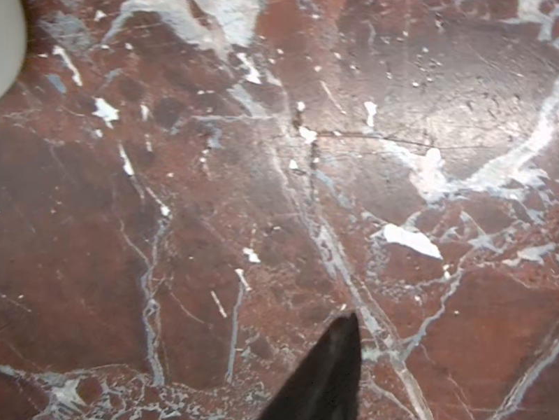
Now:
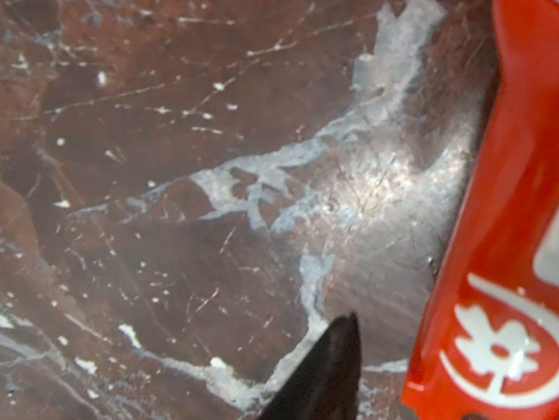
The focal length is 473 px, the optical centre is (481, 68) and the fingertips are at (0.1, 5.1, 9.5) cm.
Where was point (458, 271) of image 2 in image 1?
out of view
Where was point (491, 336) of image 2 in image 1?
out of view
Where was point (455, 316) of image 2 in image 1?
out of view
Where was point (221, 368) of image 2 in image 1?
[434, 159]
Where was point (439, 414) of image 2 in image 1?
out of view
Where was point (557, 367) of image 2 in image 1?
out of view
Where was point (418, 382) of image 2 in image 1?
out of view
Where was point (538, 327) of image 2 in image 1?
out of view
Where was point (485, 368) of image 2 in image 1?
out of view
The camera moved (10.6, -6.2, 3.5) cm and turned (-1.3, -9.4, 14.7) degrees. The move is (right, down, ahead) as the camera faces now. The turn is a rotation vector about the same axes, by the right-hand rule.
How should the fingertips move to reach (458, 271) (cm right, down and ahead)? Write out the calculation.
Same point in image 1: out of view, so can't triangulate
Estimated depth ≈ 8.8 cm
Right of the camera ≈ -0.4 cm
Down from the camera ≈ 3.5 cm
Offset = (right, down, depth) - fingertips = (-0.4, 3.5, 8.8) - (0.1, 5.1, 9.5) = (-0.5, -1.6, -0.7) cm
Between the fingers? maybe
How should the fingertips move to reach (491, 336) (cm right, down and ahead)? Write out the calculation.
Same point in image 1: out of view, so can't triangulate
Estimated depth ≈ 8.7 cm
Right of the camera ≈ 0.2 cm
Down from the camera ≈ 4.6 cm
Offset = (right, down, depth) - fingertips = (0.2, 4.6, 8.7) - (0.1, 5.1, 9.5) = (0.1, -0.5, -0.8) cm
Between the fingers? yes
